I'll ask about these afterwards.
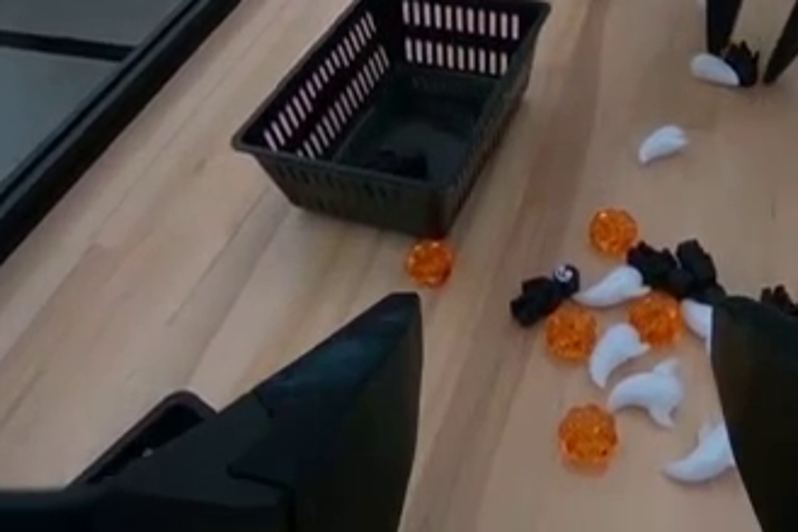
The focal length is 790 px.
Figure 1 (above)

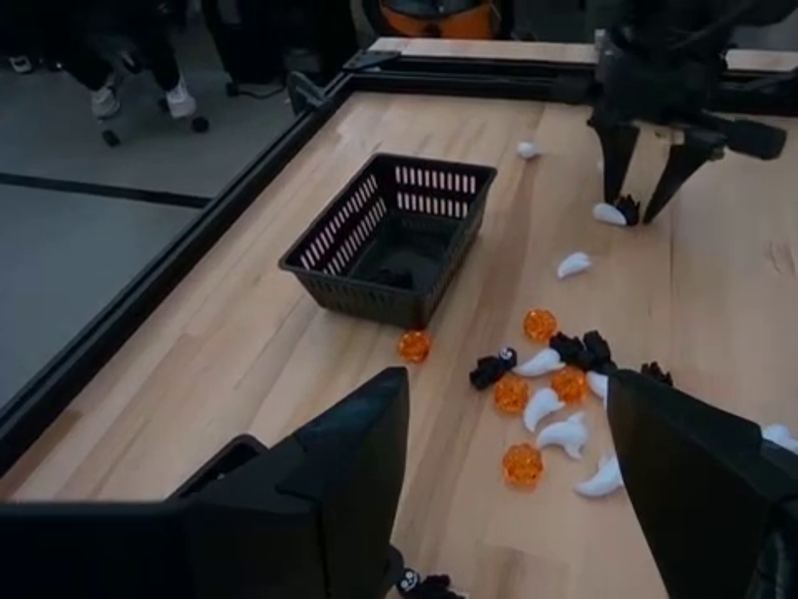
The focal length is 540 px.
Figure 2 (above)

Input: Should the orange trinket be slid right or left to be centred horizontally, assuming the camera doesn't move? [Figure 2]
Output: left
